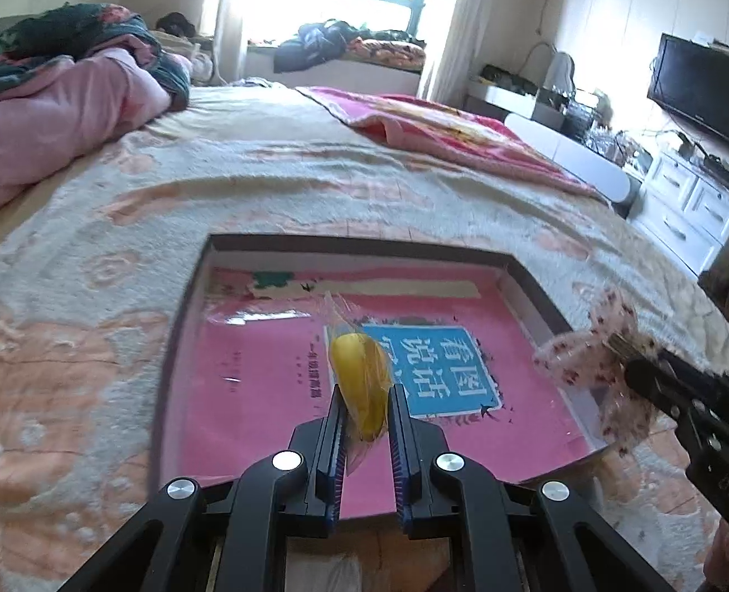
distance camera to the shallow box at <528, 288>: 31.8 centimeters
farther one between the surface at <198, 281> and the surface at <304, 161>: the surface at <304, 161>
sensor-to-surface at <561, 206> distance: 66.7 centimeters
the surface at <585, 398> camera depth: 23.0 centimeters
the shallow box at <528, 288> to the surface at <210, 197> dist: 39.3 centimeters
the surface at <91, 415> depth value: 16.1 centimeters
